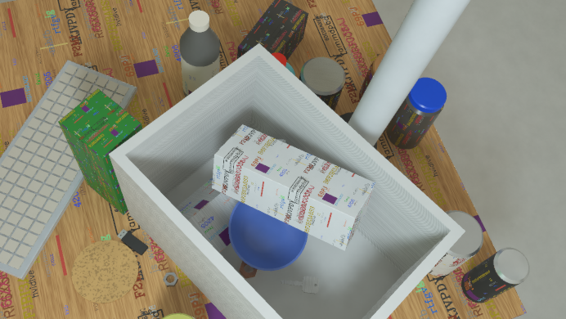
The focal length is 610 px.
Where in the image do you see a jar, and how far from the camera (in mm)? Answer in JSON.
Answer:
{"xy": [416, 114], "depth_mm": 953}

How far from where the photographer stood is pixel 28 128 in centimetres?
98.7

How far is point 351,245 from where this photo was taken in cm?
97.3

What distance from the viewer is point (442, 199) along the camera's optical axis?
1029 mm

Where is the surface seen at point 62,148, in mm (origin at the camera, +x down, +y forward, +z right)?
(-18, 978, -351)

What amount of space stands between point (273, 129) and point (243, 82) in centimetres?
12.3

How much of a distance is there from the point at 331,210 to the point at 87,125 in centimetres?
33.3

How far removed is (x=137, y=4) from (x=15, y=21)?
212 mm

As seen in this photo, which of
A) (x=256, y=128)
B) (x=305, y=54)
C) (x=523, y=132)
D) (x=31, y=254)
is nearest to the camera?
(x=31, y=254)

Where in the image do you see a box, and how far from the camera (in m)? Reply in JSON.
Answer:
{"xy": [97, 140], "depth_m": 0.781}

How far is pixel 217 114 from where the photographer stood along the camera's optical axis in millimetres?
896

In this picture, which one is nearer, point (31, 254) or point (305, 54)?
point (31, 254)

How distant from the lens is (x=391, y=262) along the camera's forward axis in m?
0.966

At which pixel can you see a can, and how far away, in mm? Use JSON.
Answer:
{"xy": [496, 275], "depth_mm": 849}

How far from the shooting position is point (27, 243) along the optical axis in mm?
908

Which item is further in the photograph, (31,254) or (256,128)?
(256,128)

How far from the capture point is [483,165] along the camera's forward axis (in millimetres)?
1856

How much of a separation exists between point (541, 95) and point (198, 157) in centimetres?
144.6

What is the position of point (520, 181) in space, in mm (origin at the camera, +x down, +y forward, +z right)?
(67, 1847, 730)

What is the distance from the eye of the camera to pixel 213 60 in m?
0.953
